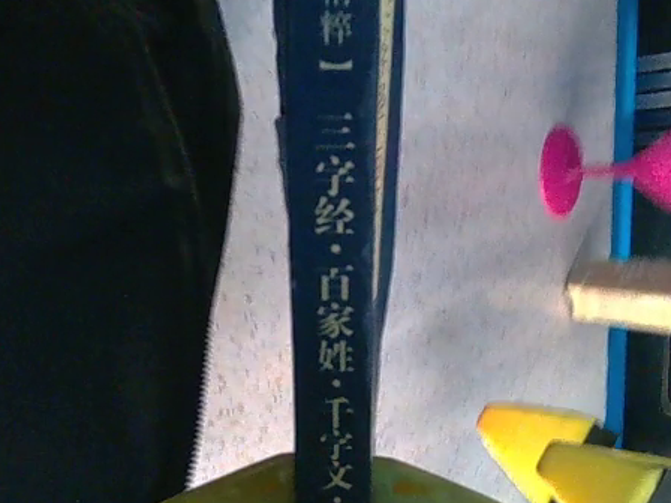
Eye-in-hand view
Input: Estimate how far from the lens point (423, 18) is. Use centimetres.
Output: 34.2cm
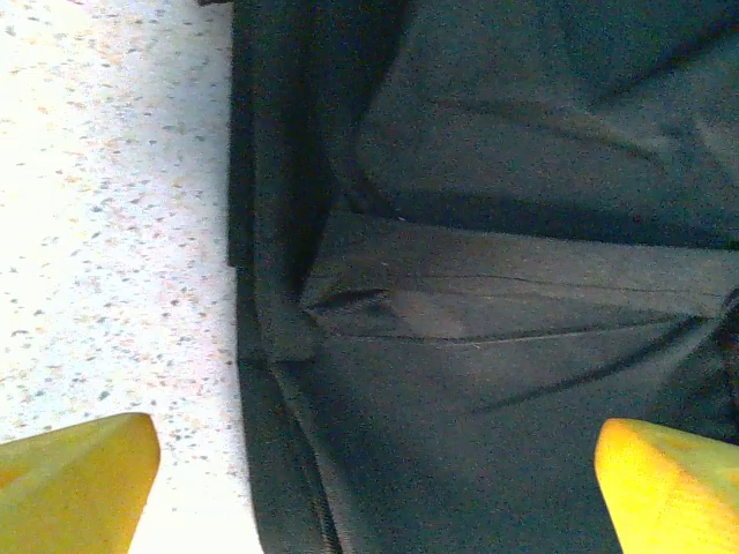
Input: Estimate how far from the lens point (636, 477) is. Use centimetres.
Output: 8.0cm
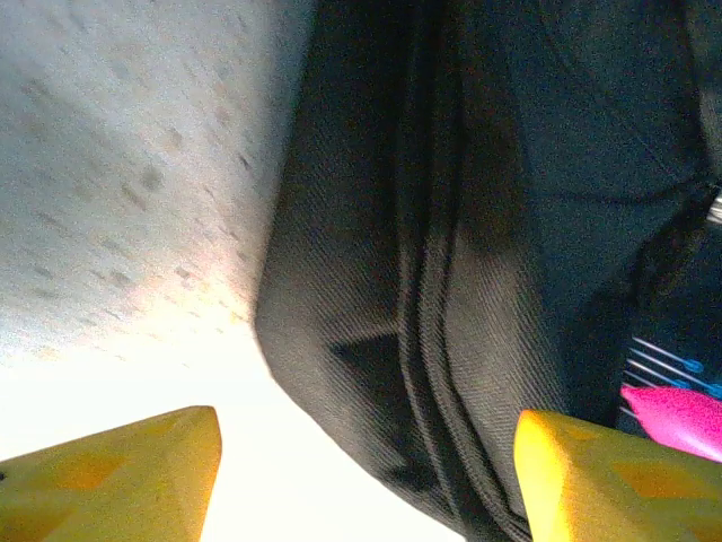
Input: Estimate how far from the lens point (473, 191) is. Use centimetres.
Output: 12.3cm
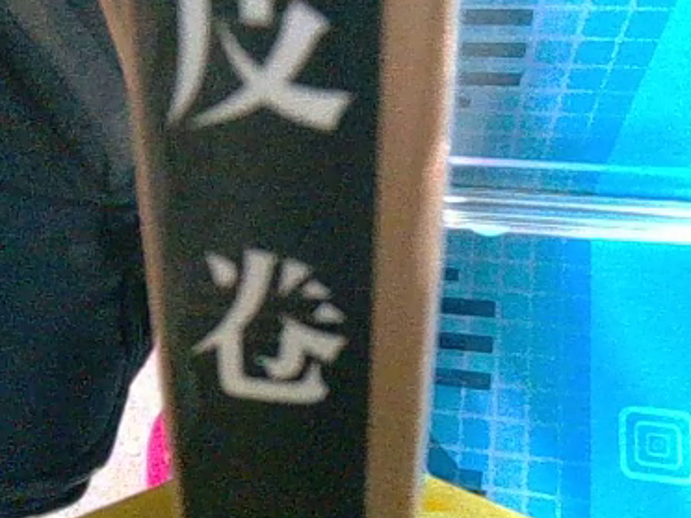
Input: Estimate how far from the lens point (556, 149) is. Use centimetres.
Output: 79.5cm
